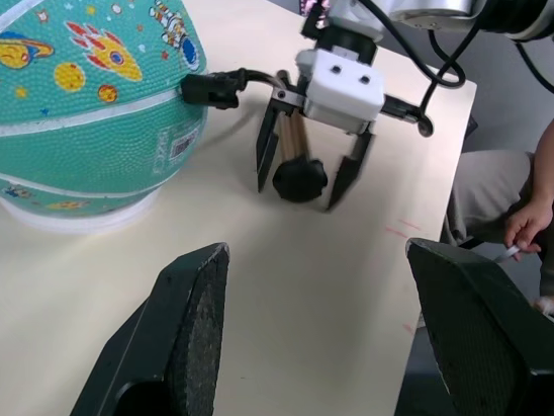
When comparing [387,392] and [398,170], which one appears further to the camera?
[398,170]

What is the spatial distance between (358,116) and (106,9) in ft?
0.492

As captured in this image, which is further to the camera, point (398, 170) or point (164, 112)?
point (398, 170)

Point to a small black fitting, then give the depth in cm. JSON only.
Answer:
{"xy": [207, 89], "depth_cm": 21.9}

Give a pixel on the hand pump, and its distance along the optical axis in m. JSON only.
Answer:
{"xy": [295, 164], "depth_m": 0.308}

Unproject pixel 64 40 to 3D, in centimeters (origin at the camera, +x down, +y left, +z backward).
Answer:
(-7.4, 9.4, -17.6)

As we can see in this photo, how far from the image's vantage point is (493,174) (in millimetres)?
963

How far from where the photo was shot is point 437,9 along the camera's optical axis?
268 millimetres

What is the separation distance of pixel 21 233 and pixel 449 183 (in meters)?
0.403

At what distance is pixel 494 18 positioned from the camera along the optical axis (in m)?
0.281

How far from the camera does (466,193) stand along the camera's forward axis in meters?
0.959

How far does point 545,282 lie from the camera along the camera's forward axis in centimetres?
92.7

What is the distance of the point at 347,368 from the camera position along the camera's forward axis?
0.245 metres

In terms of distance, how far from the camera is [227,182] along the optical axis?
14.00 inches

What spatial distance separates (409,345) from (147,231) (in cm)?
20.4

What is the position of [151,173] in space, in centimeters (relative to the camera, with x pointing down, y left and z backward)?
(-2.0, 7.4, -23.6)

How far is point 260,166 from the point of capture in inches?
13.11

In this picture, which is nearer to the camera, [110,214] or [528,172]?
[110,214]
